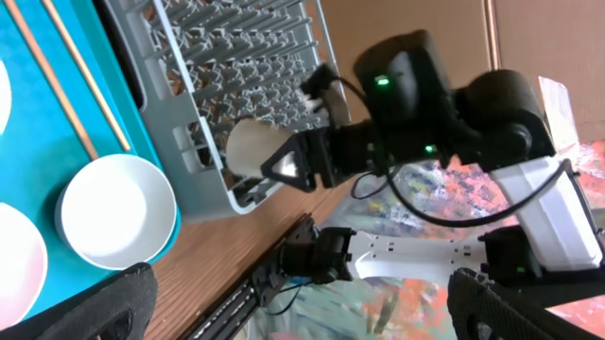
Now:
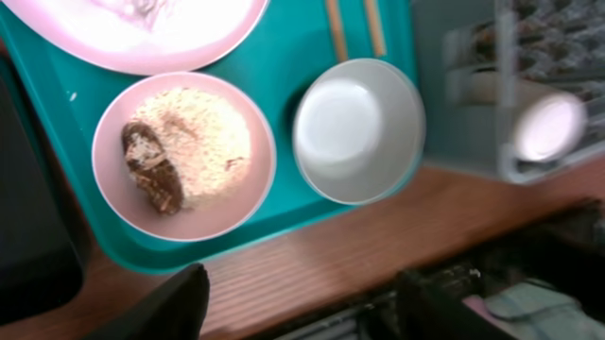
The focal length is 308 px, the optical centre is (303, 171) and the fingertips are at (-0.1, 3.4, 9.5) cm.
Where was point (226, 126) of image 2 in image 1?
out of view
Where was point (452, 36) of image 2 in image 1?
[177, 131]
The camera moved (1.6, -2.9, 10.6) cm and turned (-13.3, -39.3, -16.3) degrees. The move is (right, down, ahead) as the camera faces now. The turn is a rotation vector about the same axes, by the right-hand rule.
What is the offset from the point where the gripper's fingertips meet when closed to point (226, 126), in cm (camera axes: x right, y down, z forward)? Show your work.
Same point in image 1: out of view, so can't triangulate
Estimated depth: about 24.5 cm
Right of the camera = (x - centre x) * depth / focal length = (226 - 303) * 24.5 / 308 = -6.1 cm
Down from the camera = (y - centre y) * depth / focal length = (126 - 171) * 24.5 / 308 = -3.6 cm
From the fingertips = (right, down, depth) - fingertips = (-6.1, -3.6, 24.5) - (-0.1, 3.4, 9.5) = (-6.0, -7.0, 15.0) cm
Between the fingers? no
